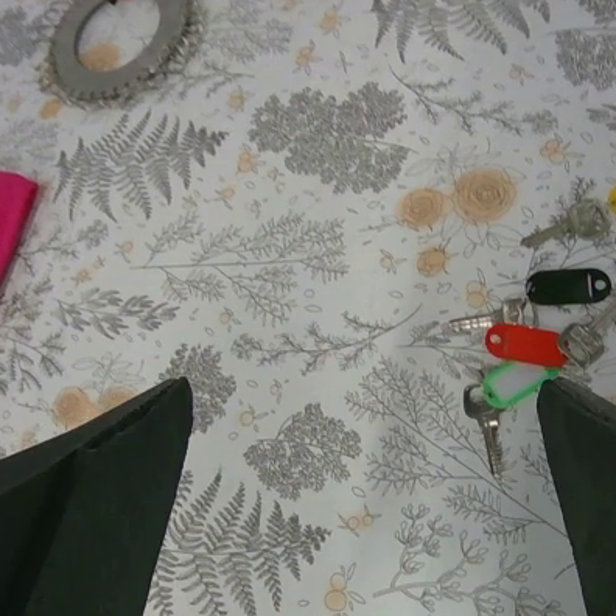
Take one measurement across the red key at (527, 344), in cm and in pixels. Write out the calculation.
True size ~ 4.3 cm
Edges: (485, 337), (560, 350)
Size in pixels = sqrt((560 - 485)**2 + (350 - 337)**2) = 76 px
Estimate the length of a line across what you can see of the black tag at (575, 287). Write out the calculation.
True size ~ 4.8 cm
Edges: (526, 287), (610, 287)
Size in pixels = 610 - 526 = 84 px
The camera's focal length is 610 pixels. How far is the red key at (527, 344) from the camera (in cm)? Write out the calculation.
Distance from the camera = focal length * true size / size in pixels = 610 * 4.3 / 76 = 34.5 cm
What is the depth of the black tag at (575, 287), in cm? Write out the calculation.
Distance from the camera = focal length * true size / size in pixels = 610 * 4.8 / 84 = 34.9 cm
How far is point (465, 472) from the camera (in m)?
0.346
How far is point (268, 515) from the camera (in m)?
0.369
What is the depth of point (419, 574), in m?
0.337
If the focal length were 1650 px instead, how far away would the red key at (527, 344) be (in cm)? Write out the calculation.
Distance from the camera = focal length * true size / size in pixels = 1650 * 4.3 / 76 = 93.4 cm
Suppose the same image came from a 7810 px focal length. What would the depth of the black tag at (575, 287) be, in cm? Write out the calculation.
Distance from the camera = focal length * true size / size in pixels = 7810 * 4.8 / 84 = 446.3 cm
